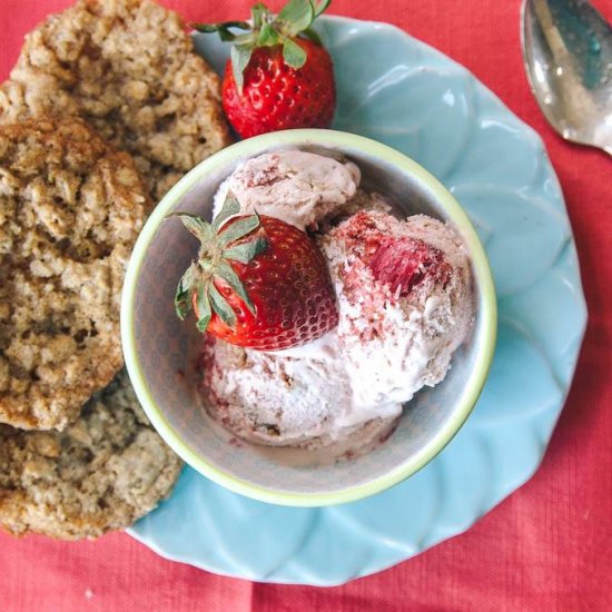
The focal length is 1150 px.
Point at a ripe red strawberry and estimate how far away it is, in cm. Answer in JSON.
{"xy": [256, 282], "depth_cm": 32.2}
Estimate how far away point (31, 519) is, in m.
0.383
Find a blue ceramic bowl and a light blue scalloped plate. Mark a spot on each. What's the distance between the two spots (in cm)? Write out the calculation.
Blue ceramic bowl: pixel (178, 341), depth ≈ 38.0 cm
Light blue scalloped plate: pixel (525, 342), depth ≈ 39.1 cm
Gap across the image ≈ 11.7 cm
Depth gap = 39.1 - 38.0 = 1.1 cm
Distance = sqrt(gap across the image^2 + depth gap^2) = sqrt(11.7^2 + 1.1^2) = 11.8 cm
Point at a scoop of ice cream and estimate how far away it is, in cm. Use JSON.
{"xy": [398, 303], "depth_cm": 32.9}
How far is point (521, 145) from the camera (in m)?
0.392
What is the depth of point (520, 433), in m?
0.391
